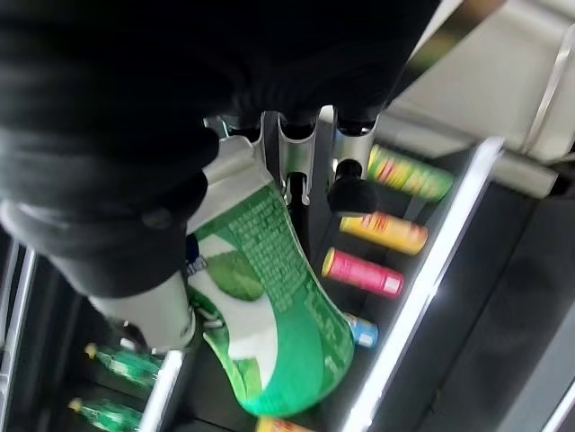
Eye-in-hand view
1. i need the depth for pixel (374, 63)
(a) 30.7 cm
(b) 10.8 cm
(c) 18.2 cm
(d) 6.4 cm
d
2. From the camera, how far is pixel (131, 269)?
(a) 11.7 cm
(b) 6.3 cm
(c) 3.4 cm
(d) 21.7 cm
b
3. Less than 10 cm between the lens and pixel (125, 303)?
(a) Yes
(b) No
a
